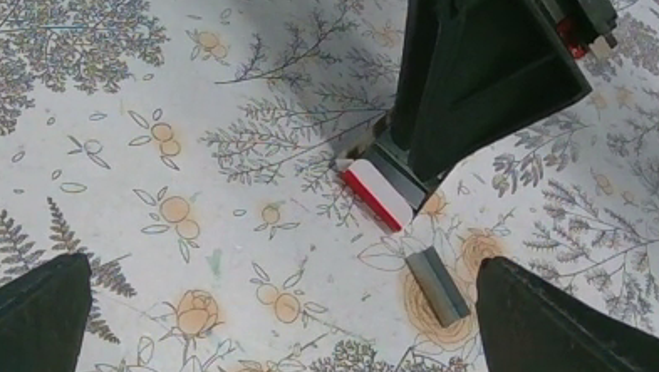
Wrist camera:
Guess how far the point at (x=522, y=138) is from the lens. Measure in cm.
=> 41.9 cm
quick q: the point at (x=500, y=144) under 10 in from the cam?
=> no
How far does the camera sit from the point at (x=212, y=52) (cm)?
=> 33.9 cm
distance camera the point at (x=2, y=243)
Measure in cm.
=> 25.2 cm
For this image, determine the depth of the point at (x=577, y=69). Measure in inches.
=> 11.3 in
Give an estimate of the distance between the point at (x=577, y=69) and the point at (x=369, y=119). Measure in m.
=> 0.112 m
